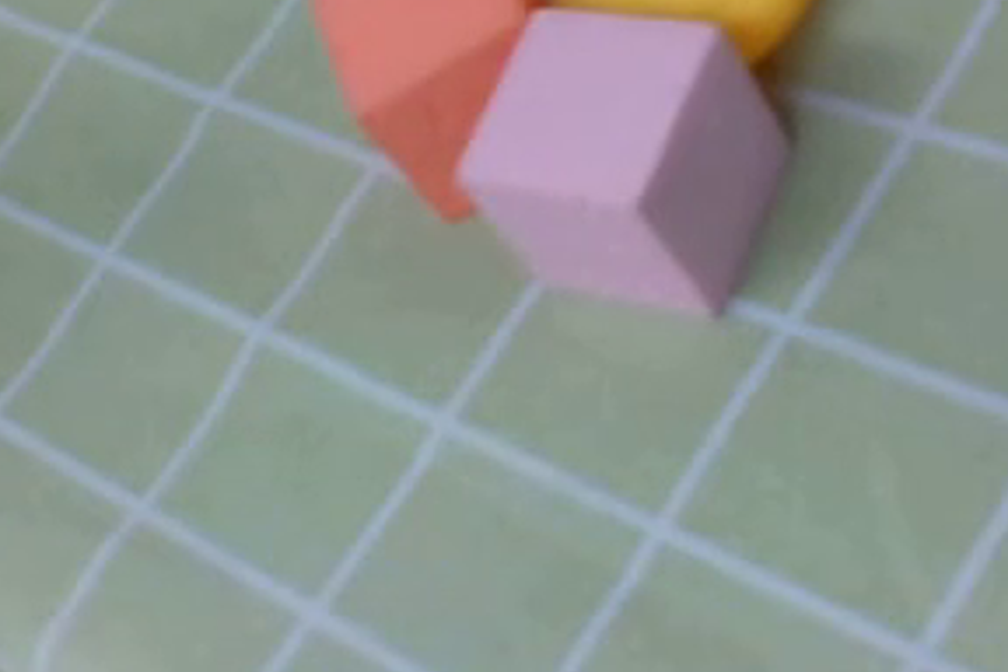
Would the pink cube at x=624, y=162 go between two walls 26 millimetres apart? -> No
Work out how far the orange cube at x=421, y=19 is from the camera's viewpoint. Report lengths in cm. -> About 37.1 centimetres
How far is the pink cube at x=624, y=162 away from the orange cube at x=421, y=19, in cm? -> About 6.0 centimetres
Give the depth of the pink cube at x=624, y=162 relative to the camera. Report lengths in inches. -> About 13.0 inches
